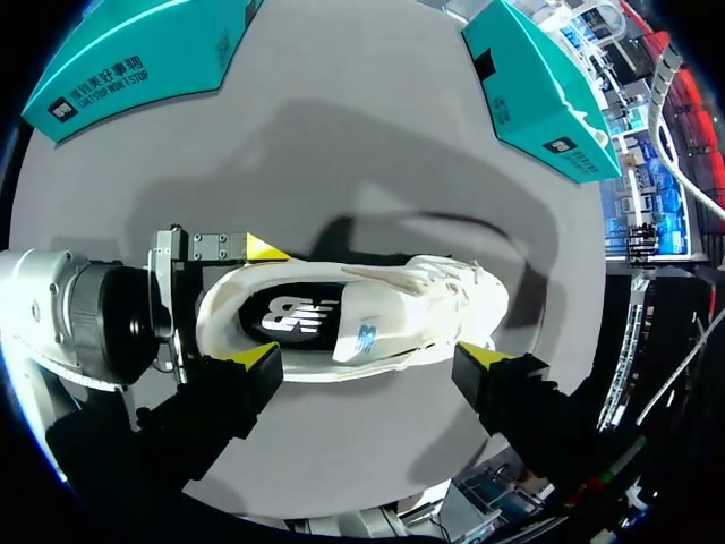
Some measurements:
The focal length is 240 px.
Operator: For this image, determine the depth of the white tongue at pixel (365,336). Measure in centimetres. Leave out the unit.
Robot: 14.3
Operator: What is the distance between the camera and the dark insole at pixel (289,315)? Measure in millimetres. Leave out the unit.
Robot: 177
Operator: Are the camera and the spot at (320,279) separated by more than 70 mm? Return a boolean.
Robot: true
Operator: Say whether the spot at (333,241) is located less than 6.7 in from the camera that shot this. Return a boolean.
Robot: false
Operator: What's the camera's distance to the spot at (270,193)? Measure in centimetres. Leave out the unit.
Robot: 21.0
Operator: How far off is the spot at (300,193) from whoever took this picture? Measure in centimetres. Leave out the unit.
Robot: 21.9
